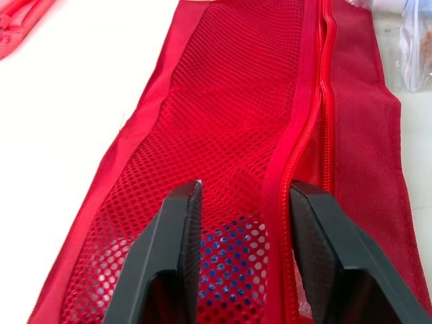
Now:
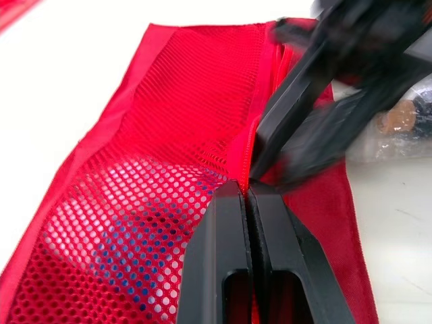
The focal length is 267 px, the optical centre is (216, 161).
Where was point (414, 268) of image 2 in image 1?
out of view
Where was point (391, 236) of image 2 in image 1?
out of view
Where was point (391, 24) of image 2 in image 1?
out of view
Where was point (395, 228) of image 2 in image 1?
out of view
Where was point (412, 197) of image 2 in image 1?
out of view
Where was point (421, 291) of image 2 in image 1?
out of view
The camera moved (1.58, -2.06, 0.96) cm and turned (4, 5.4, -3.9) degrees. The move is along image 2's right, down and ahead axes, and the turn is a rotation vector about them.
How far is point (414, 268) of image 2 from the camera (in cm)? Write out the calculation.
In image 1: out of view, so can't triangulate
Depth by eye ≈ 12.4 cm
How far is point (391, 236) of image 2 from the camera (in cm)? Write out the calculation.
In image 1: out of view, so can't triangulate
Depth by eye ≈ 13.5 cm
